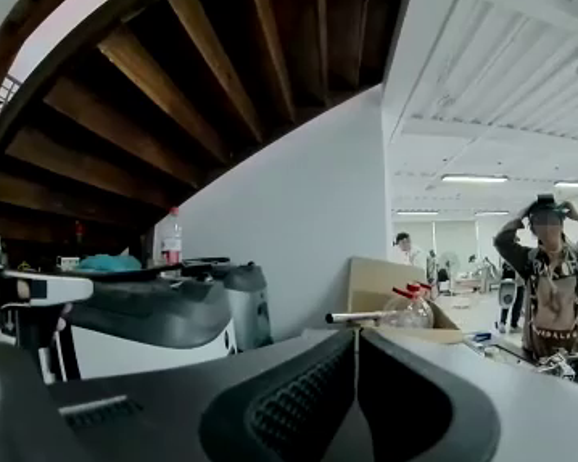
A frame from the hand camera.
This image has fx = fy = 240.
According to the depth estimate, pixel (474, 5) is 81.1 cm from the camera.
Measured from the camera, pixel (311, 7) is 85.2 cm away.
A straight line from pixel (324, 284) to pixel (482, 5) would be 210.9 cm long.
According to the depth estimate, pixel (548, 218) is 73.7 cm from the camera.
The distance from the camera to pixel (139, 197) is 149.3 cm.
